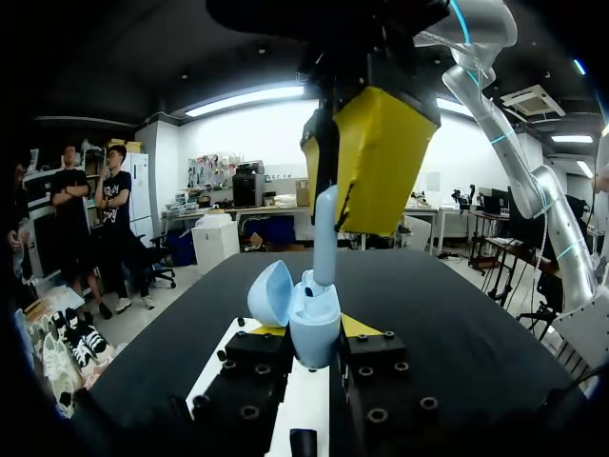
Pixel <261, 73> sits 2037 millimetres from the camera.
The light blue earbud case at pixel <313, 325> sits 87 millimetres from the camera.
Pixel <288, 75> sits 2151 millimetres from the camera.
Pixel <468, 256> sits 2518 millimetres from the camera.
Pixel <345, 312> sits 337 millimetres from the camera.
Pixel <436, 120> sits 42 millimetres from the camera.
